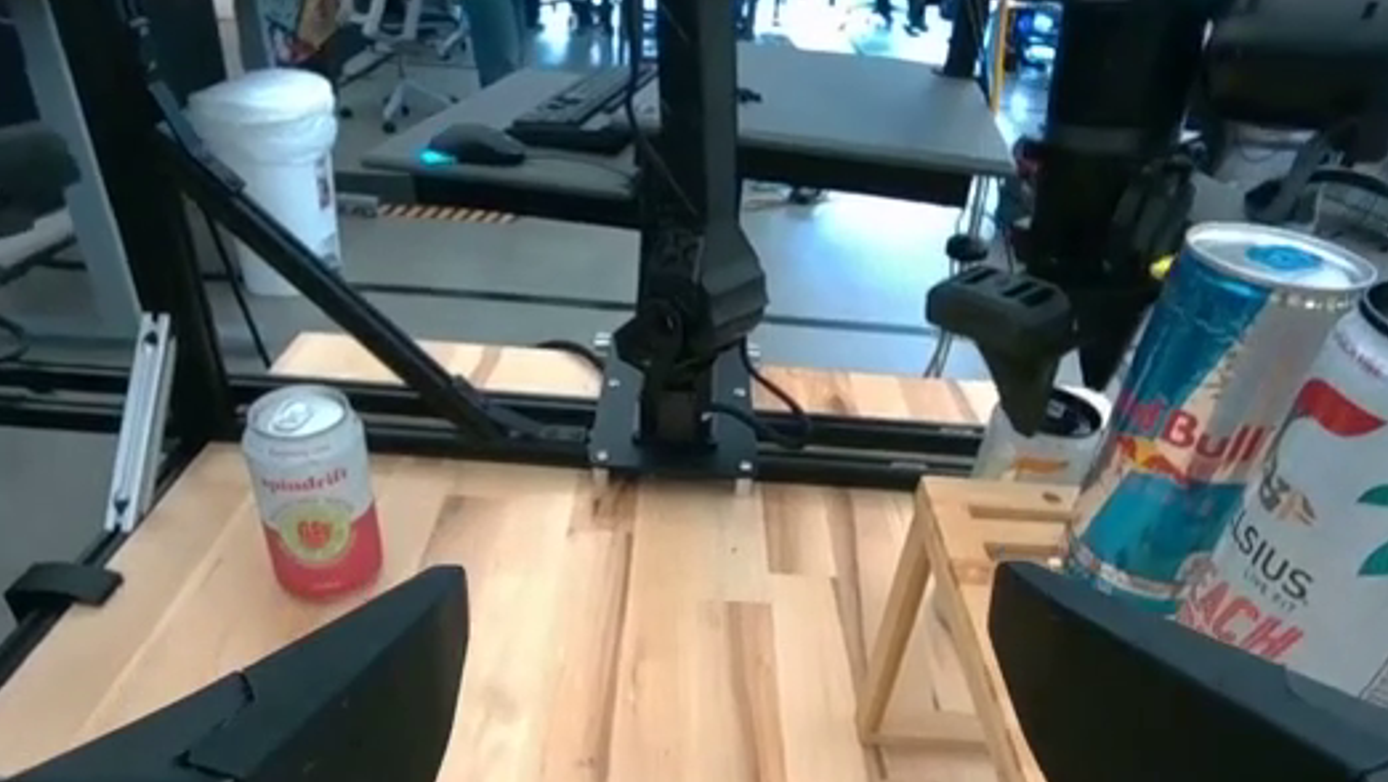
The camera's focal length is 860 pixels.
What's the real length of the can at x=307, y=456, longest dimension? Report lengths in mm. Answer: 130
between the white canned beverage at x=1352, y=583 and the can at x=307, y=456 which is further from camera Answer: can
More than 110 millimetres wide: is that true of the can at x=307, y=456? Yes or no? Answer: no
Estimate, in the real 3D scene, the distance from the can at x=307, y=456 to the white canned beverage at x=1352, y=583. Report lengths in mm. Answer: 450
